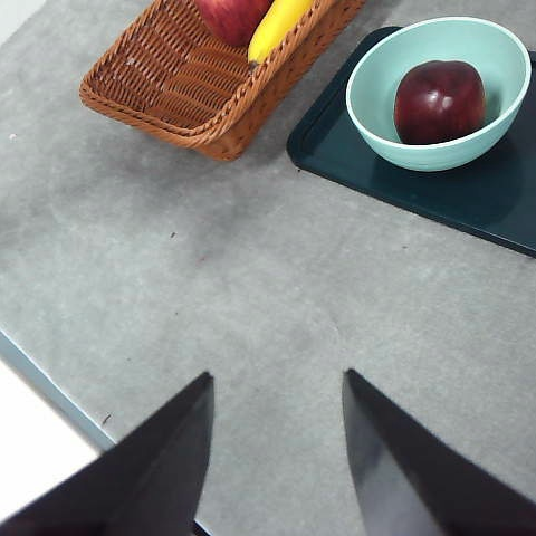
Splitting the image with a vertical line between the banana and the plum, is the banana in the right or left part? left
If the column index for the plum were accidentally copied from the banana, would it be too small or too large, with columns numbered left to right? too small
